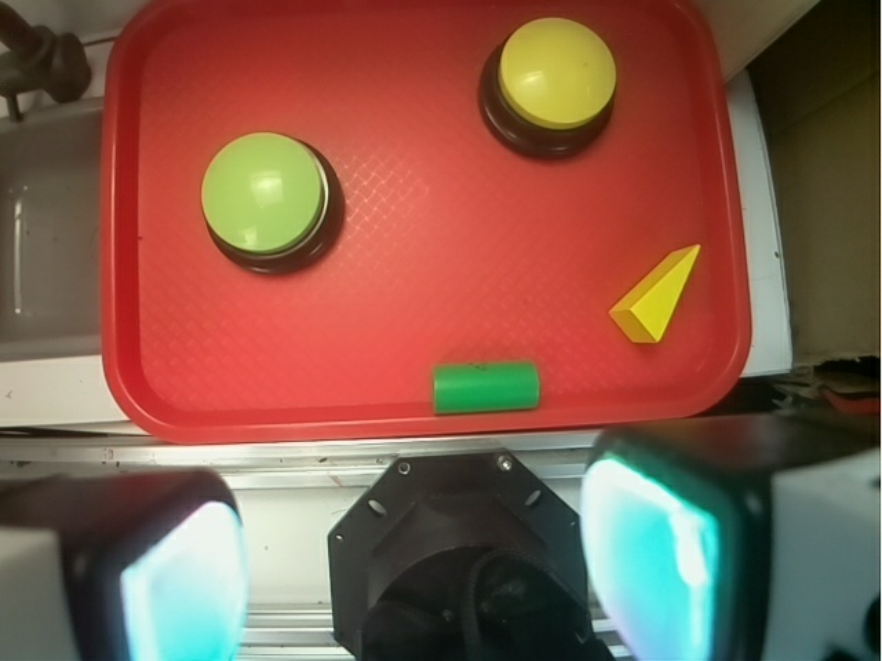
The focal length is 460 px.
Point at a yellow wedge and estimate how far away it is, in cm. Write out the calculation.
Pixel: (658, 296)
Opposite edges: (625, 335), (694, 266)
Apparent size = √((694 - 625)² + (335 - 266)²) = 98 px
True size ≈ 5.7 cm
Distance = focal length × true size / apparent size = 460 × 5.7 / 98 = 26.8 cm
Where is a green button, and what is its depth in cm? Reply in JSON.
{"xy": [265, 194], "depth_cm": 25.6}
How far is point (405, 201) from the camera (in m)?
0.292
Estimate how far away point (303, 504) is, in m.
0.282
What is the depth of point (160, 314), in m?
0.286
